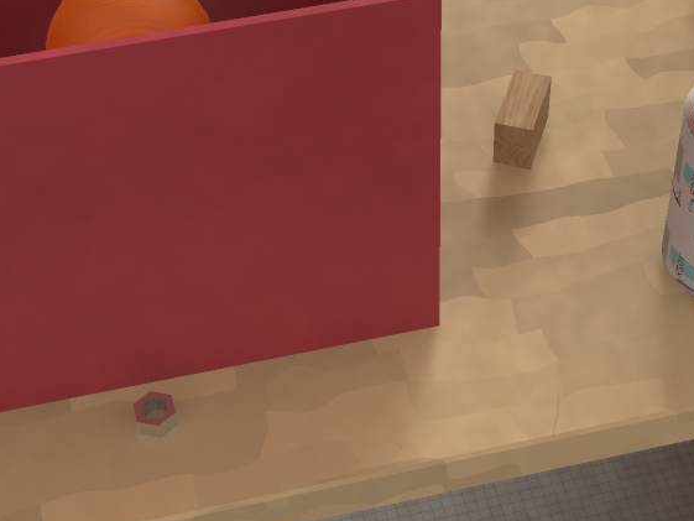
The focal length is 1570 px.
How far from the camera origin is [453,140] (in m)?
0.90

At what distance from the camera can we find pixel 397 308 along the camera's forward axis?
0.80 metres

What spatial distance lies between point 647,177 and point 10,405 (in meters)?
0.37

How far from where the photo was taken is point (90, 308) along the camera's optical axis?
2.449 feet

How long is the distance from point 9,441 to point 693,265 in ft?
1.16

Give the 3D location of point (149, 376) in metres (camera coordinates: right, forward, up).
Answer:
(-0.099, 0.794, -0.058)

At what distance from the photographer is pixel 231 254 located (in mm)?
739

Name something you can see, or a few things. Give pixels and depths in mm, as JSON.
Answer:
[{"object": "nut", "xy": [152, 405], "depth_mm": 782}, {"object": "block", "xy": [521, 119], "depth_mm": 867}]

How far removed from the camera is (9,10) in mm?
851

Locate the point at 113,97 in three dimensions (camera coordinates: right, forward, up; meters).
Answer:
(-0.096, 0.653, 0.067)

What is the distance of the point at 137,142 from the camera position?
2.213 feet

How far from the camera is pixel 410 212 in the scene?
74.4 centimetres

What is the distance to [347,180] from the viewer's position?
718mm

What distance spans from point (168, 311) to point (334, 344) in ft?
0.31
